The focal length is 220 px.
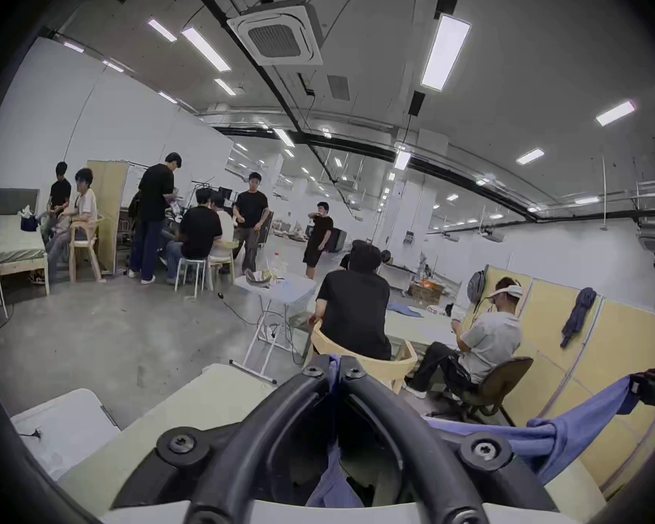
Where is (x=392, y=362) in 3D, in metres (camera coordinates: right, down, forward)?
(0.275, 0.430, 0.832)

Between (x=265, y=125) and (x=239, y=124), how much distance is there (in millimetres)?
1092

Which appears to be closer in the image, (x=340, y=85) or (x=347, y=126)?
(x=340, y=85)

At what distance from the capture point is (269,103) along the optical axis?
5.662 metres

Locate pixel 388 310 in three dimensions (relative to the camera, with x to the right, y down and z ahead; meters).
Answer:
(0.694, 0.554, 2.366)

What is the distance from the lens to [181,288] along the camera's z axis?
92.15 inches

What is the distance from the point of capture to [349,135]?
5674mm

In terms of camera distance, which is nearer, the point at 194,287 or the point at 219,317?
the point at 219,317

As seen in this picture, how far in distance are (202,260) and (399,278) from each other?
16.204 ft

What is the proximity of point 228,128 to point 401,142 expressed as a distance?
18.403 feet

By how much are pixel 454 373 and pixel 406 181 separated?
5851mm

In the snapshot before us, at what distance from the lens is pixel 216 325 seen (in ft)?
6.168

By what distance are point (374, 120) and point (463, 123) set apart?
2617 mm

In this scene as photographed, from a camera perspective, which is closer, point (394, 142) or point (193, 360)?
point (193, 360)

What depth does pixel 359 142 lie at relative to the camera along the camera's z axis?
5575 mm

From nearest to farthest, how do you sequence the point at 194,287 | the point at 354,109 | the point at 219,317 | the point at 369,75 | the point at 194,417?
the point at 194,417 → the point at 219,317 → the point at 194,287 → the point at 369,75 → the point at 354,109

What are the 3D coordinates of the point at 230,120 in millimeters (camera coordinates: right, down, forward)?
(-3468, -4954, 6041)

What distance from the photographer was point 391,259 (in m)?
5.927

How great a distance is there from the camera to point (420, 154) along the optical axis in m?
5.455

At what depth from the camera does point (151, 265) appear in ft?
6.673

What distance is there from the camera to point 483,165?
539.7 centimetres

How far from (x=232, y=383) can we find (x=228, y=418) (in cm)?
18.5

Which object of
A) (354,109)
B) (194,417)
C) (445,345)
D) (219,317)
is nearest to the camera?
(194,417)
